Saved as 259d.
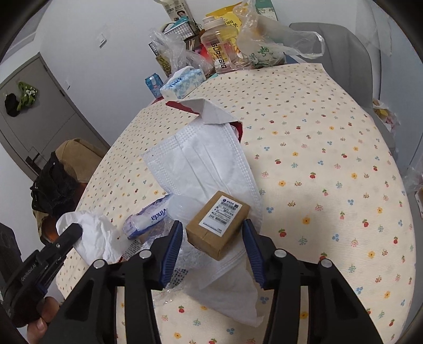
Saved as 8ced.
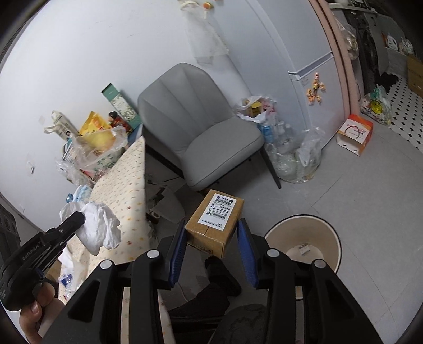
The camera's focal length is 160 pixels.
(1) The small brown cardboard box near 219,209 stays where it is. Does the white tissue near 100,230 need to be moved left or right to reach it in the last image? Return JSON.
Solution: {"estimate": "right"}
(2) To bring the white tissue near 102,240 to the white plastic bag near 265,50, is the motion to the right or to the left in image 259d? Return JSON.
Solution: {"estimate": "right"}
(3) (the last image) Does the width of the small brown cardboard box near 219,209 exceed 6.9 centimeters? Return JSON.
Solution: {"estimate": false}
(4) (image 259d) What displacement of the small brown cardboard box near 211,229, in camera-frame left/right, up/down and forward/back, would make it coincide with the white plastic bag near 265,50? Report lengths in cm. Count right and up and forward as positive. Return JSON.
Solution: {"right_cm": 13.8, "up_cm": 37.2, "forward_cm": 19.5}
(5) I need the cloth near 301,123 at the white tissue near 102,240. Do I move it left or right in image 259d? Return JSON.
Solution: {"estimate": "left"}
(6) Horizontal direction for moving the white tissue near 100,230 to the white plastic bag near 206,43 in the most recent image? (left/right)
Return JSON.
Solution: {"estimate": "right"}
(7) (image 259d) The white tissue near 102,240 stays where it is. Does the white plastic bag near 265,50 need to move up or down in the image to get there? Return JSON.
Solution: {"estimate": "down"}
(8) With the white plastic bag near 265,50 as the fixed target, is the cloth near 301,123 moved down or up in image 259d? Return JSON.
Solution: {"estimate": "up"}
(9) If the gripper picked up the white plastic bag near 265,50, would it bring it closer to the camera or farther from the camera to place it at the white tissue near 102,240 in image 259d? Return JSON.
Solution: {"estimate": "closer"}
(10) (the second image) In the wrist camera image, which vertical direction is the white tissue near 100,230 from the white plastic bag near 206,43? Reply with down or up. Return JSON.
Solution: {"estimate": "down"}
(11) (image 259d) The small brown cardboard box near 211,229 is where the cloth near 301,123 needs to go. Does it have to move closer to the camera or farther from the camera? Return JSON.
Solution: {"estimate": "closer"}
